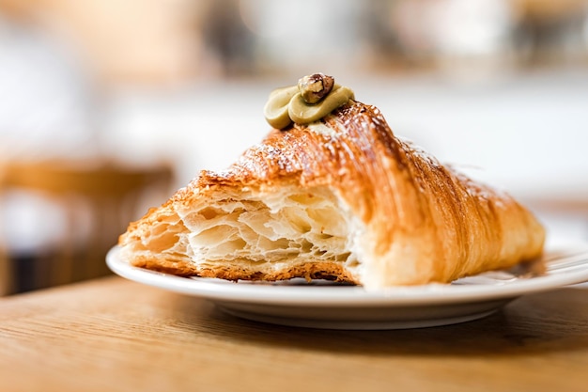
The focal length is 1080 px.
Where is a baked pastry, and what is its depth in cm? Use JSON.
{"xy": [333, 206], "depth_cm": 34.4}
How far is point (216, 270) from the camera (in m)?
0.361
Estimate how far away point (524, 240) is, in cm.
41.7
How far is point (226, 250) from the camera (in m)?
0.363
